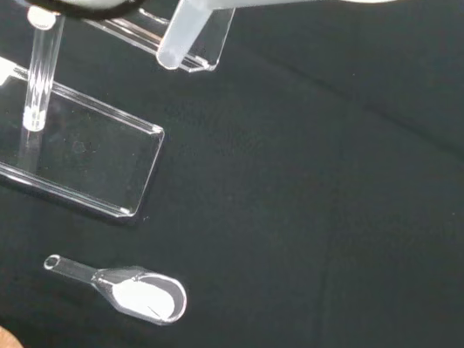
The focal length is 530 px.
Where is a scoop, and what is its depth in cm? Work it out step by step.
Location: (126, 290)
Edges: (44, 261), (186, 308)
Size in the image = sqrt((186 - 44)^2 + (308 - 261)^2) = 150 px
Actual size: about 11.0 cm
Depth = focal length * actual size / size in the image = 530 * 11.0 / 150 = 38.9 cm
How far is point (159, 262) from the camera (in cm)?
43.8
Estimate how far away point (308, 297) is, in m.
0.487
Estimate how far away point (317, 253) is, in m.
0.513
